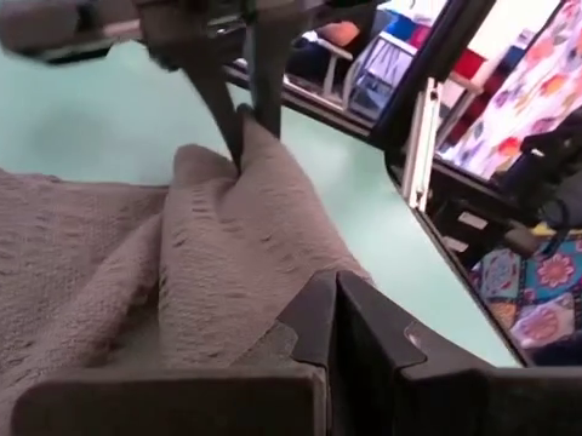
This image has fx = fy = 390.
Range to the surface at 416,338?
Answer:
~0.066 meters.
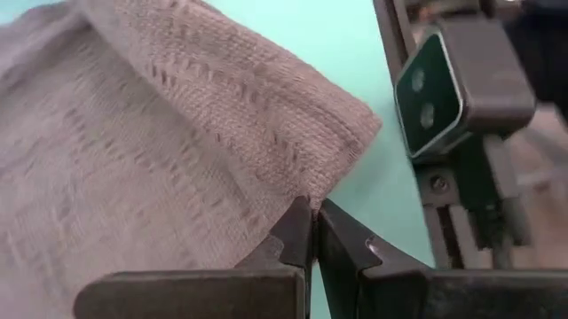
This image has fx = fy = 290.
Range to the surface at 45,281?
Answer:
~0.139 meters.
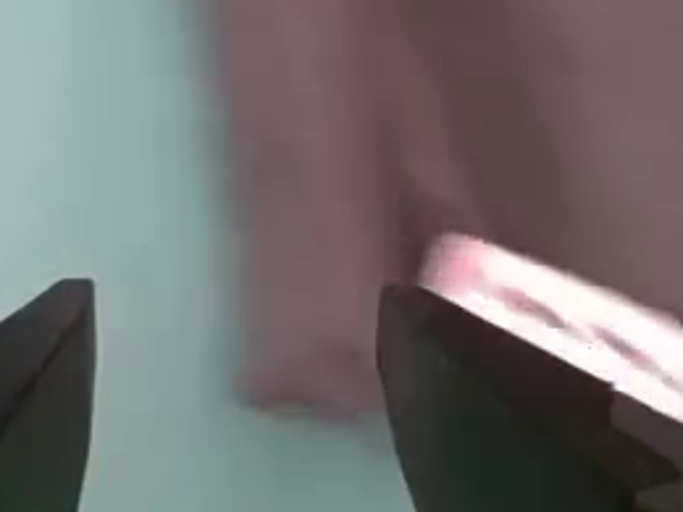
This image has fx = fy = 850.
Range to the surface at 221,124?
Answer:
~0.219 meters.
